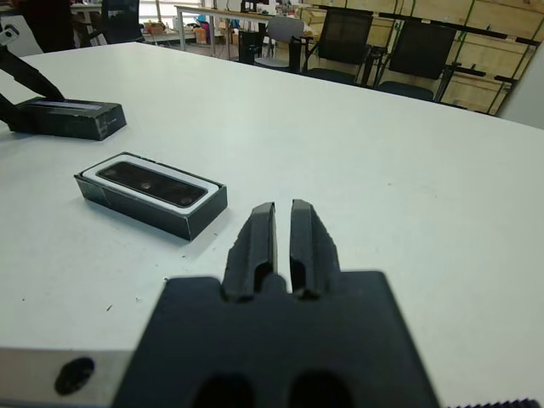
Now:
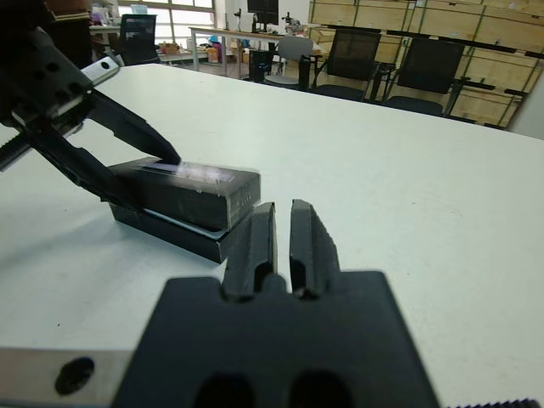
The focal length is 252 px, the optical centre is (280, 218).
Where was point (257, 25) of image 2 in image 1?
[247, 4]
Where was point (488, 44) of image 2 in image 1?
[479, 29]
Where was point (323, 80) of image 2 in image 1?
[314, 63]
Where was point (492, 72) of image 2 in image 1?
[483, 58]
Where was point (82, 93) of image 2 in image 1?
moved
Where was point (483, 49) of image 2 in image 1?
[474, 34]
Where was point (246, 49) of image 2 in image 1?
[236, 30]
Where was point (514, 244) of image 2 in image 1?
[485, 223]
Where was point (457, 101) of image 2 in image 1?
[448, 87]
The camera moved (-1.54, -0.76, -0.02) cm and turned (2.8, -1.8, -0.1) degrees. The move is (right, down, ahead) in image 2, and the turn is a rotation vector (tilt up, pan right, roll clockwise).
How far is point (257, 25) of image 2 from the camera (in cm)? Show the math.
Same point in image 1: (247, 4)
Lens distortion: small
Without the rotation = (247, 4) rotated by (-2.8, 1.8, 0.1) degrees = (256, 25)
Parallax in x = 256 - 257 = -1 px, too small to triangulate
Depth ~ 294.8 cm
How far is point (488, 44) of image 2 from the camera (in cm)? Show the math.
Same point in image 1: (479, 29)
Lens distortion: too large to triangulate
Depth ~ 161.7 cm
